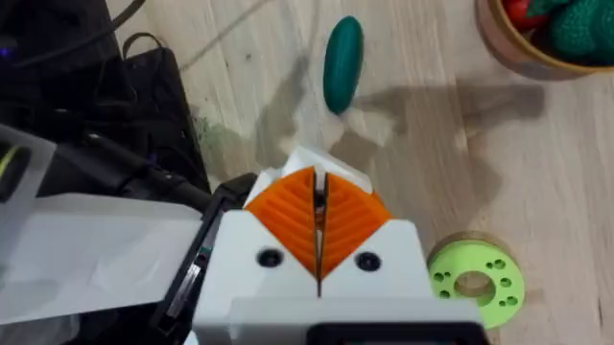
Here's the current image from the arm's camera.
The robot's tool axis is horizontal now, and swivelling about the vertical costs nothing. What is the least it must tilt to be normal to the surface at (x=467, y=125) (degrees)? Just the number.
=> 90
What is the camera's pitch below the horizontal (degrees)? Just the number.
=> 71
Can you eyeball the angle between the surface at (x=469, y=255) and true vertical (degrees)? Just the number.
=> 86
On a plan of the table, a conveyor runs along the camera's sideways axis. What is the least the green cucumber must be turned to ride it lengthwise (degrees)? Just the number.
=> 83
